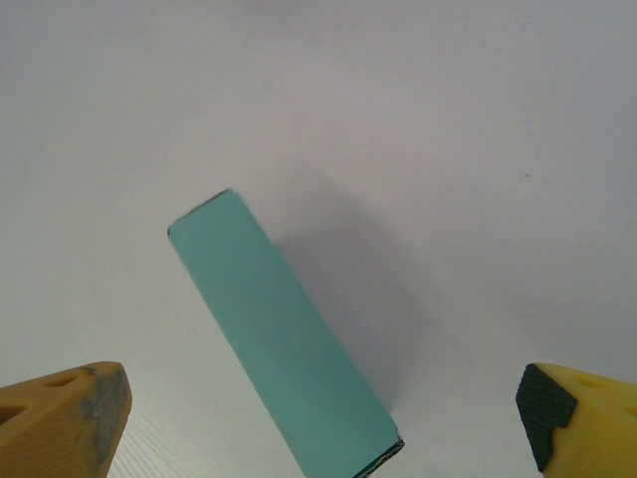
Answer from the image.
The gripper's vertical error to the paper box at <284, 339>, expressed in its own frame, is 4.7 centimetres down.
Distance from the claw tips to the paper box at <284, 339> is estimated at 8.7 centimetres.
